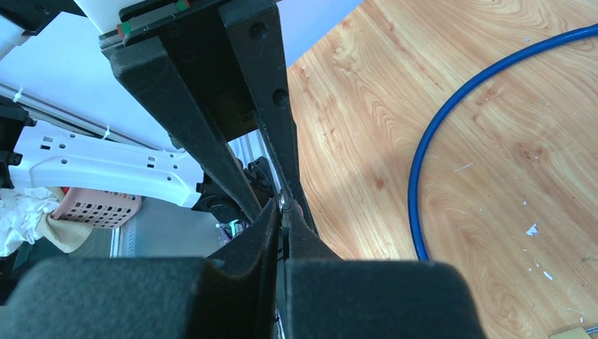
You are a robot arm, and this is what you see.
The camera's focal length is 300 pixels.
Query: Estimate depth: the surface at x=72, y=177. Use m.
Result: 0.342 m
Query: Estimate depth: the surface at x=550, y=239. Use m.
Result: 0.288 m
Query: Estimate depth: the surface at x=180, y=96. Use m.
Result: 0.126 m
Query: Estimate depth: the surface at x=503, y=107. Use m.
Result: 0.354 m
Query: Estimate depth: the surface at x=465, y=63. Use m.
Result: 0.403 m
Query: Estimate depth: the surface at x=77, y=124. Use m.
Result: 0.634 m
